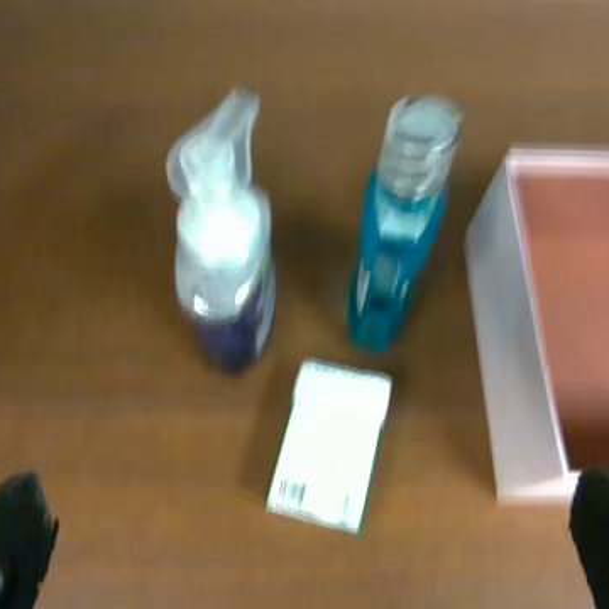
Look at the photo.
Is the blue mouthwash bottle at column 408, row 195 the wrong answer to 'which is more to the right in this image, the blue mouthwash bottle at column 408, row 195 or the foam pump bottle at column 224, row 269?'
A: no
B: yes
A

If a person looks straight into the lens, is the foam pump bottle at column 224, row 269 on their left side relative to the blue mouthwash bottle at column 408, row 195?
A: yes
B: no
B

